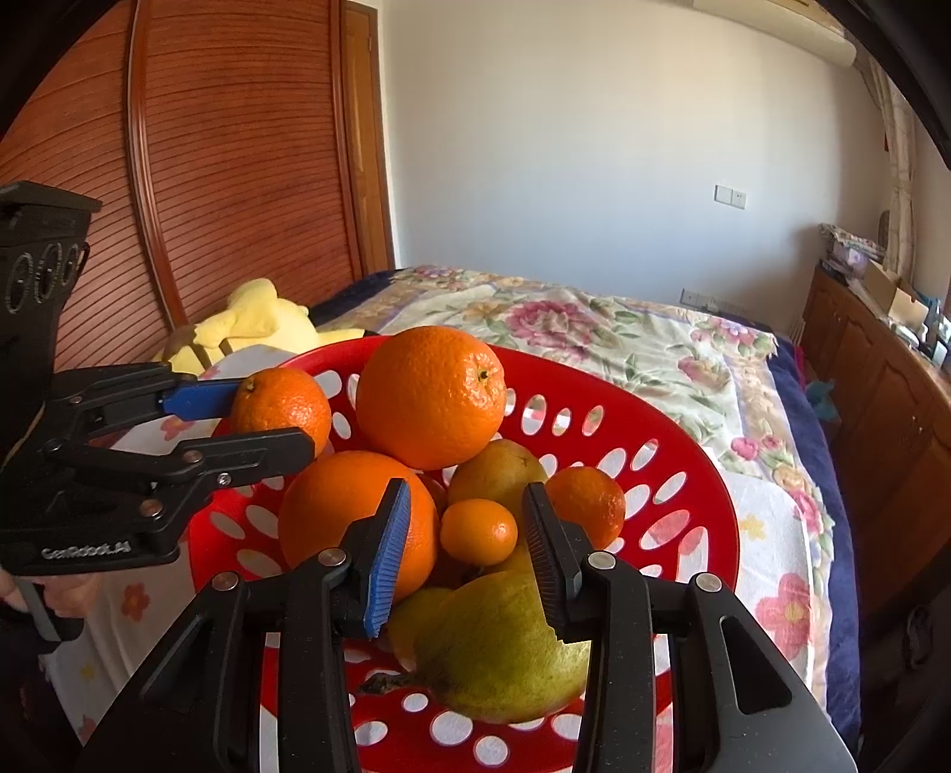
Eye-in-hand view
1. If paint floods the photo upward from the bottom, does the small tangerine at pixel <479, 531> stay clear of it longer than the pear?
yes
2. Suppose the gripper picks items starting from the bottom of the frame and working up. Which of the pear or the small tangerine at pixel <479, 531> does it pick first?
the pear
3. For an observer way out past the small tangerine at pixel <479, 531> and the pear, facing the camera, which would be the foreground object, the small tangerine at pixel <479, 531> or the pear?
the small tangerine
